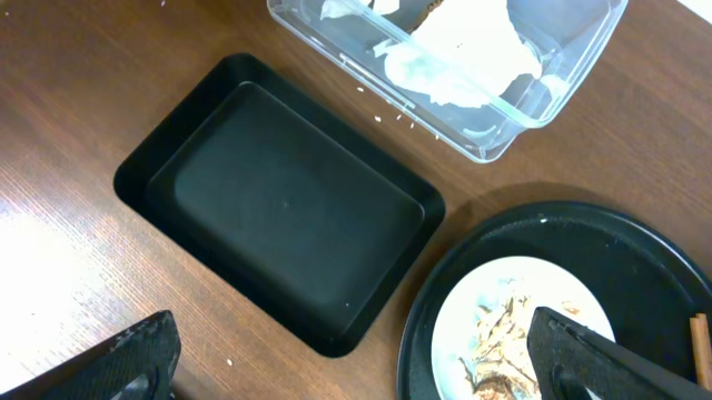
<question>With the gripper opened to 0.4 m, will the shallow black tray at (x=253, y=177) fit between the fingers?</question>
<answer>Yes</answer>
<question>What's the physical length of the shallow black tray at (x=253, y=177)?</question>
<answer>About 0.277 m</answer>
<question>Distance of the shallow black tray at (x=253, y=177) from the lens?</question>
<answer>About 0.378 m</answer>
